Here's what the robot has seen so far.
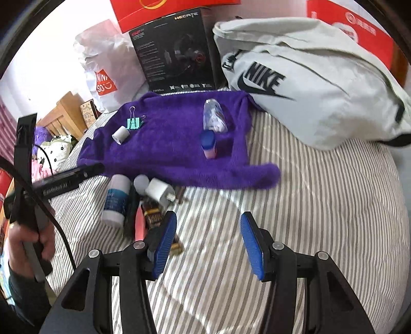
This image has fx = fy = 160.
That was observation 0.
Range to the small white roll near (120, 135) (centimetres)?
The depth is 29.0 centimeters.

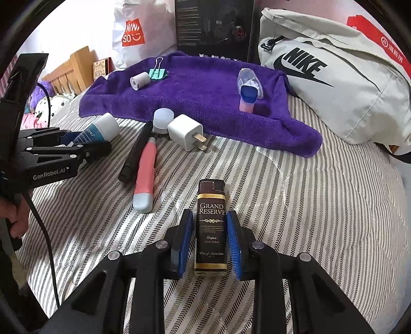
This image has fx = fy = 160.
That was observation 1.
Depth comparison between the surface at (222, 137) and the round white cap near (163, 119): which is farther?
Farther: the surface at (222, 137)

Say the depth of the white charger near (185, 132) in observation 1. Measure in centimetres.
Roughly 14.6 centimeters from the viewpoint.

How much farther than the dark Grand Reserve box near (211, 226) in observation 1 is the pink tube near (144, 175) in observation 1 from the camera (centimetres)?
Close to 2.5 centimeters.

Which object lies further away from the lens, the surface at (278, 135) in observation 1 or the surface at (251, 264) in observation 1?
Probably the surface at (278, 135) in observation 1.

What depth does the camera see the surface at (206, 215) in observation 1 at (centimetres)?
It's roughly 11.3 centimeters from the lens.

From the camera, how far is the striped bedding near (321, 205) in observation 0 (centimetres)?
16.6 centimeters from the camera.

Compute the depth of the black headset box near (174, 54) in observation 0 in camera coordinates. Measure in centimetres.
Roughly 30.4 centimeters from the viewpoint.

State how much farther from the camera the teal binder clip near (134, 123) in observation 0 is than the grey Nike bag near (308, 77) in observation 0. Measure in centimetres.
Looks like 16.6 centimeters.

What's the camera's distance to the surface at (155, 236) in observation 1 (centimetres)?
11.3 centimeters from the camera.

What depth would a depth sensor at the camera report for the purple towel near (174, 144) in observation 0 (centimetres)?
Its depth is about 26.9 centimeters.

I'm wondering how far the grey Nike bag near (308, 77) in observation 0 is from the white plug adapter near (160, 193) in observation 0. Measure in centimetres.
About 25.2 centimeters.

